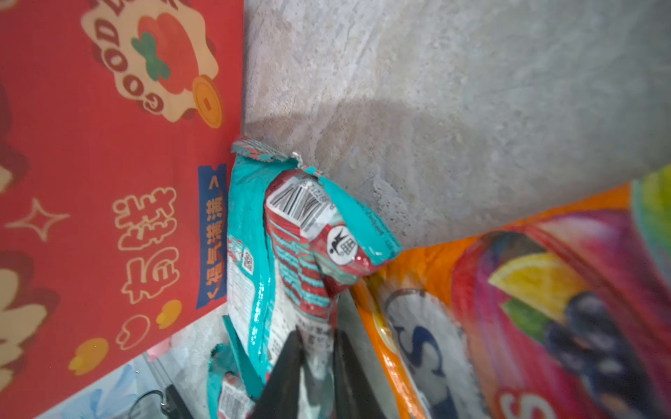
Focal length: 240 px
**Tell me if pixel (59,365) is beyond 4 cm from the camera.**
yes

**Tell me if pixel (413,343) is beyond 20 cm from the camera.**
no

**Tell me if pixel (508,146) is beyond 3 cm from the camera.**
yes

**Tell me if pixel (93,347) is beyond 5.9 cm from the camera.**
yes

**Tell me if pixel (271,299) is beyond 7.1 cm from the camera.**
yes

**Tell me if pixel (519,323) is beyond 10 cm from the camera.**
no

